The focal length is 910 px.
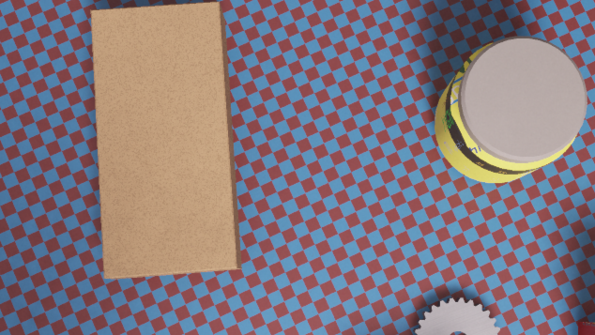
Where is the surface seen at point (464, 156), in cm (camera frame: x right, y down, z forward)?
(10.2, -0.7, 55.8)

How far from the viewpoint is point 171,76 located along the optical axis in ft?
1.89

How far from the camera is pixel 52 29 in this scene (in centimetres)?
62.5

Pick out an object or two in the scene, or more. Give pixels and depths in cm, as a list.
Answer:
- box (164, 141): 57.1 cm
- jar (511, 109): 51.6 cm

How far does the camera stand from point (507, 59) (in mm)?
520

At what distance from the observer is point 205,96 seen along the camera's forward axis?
0.57 m

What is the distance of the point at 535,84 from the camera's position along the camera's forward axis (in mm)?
518

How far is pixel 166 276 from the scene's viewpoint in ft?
1.98

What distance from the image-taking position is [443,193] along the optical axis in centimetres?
60.8

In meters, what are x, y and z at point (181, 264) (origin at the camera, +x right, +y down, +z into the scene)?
(-0.071, 0.059, 0.561)

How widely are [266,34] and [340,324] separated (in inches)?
7.92

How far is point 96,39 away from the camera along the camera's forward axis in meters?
0.58

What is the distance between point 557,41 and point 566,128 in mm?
126
